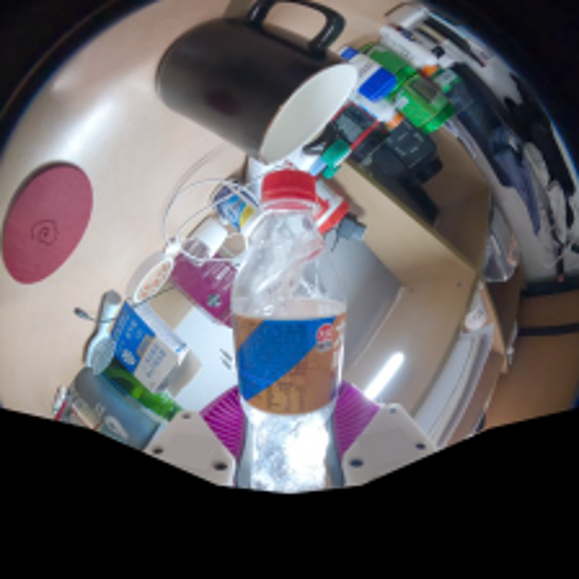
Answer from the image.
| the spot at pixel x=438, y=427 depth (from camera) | 9.0 inches |
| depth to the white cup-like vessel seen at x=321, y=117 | 5.1 inches |
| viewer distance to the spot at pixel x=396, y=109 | 10.7 inches |
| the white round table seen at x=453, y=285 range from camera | 15.9 inches |
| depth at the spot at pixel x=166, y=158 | 6.5 inches |
